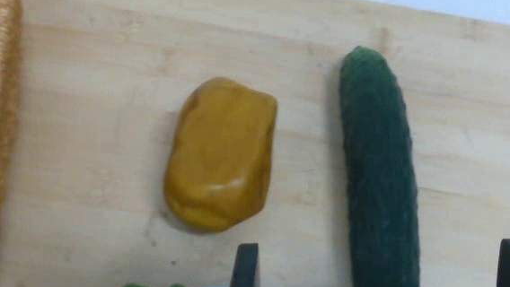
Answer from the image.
Query: To move the long dark green cucumber farther from the frame's centre, would a right or left pan of the camera help?
Result: left
Query: Which half of the photo, right or left, would you crop off to get rid of the long dark green cucumber?
Result: right
